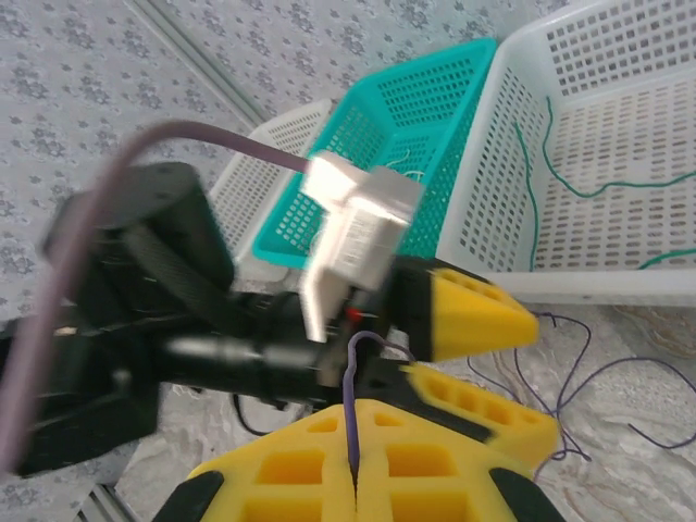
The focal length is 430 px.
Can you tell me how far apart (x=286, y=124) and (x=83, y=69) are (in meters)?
0.34

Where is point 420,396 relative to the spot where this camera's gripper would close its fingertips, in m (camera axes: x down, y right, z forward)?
(0.014, 0.025, 0.061)

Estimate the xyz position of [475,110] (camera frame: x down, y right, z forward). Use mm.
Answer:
(-174, 145, 486)

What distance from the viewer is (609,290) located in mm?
270

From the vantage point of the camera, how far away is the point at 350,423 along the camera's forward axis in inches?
3.07

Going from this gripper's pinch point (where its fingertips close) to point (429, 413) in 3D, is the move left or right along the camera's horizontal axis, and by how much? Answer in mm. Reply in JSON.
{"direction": "right", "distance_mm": 27}

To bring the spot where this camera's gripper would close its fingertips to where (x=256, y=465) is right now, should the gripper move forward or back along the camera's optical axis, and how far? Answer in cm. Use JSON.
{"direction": "back", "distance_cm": 2.7}

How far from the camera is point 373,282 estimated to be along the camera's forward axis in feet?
0.56

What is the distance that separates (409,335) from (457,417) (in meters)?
0.10

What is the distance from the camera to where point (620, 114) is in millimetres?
461

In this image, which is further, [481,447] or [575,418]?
[575,418]

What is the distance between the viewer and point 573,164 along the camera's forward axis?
0.46m

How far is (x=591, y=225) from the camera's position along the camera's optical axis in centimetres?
41.0

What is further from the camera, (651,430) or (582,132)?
(582,132)

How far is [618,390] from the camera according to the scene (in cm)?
32.8

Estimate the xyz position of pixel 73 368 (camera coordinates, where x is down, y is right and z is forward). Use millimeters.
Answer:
(51, -132, 201)

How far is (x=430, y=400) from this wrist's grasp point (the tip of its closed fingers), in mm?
69

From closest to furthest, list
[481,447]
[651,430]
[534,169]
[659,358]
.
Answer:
1. [481,447]
2. [651,430]
3. [659,358]
4. [534,169]

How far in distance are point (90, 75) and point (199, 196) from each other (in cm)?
67.3

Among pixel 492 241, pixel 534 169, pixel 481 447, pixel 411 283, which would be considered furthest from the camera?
pixel 534 169

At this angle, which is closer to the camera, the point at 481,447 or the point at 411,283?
the point at 481,447

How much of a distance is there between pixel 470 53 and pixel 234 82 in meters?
0.49

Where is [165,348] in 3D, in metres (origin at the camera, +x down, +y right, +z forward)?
(0.045, -0.095, 0.218)

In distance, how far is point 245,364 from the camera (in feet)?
0.67

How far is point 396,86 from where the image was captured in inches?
25.69

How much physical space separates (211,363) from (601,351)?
12.29 inches

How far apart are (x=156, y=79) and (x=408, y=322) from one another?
735mm
